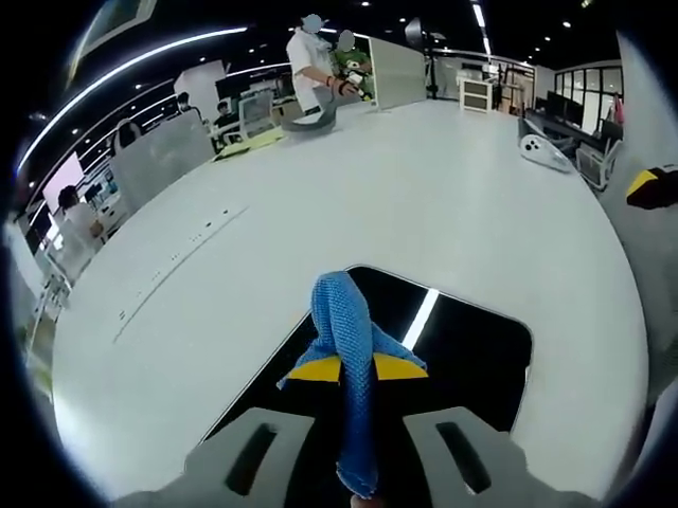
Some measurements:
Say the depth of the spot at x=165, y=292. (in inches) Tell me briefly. The spot at x=165, y=292 appears at a camera distance of 7.9 inches.
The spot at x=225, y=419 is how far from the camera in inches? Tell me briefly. The camera is separated from the spot at x=225, y=419 by 4.0 inches.
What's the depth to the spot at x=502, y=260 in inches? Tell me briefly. From where the picture was taken, the spot at x=502, y=260 is about 6.8 inches away.
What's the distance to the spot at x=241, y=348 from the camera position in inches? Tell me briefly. The spot at x=241, y=348 lies at roughly 5.8 inches from the camera.
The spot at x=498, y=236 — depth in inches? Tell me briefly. The spot at x=498, y=236 sits 7.7 inches from the camera.
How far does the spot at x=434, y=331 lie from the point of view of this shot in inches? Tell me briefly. From the lens, the spot at x=434, y=331 is about 5.3 inches away.
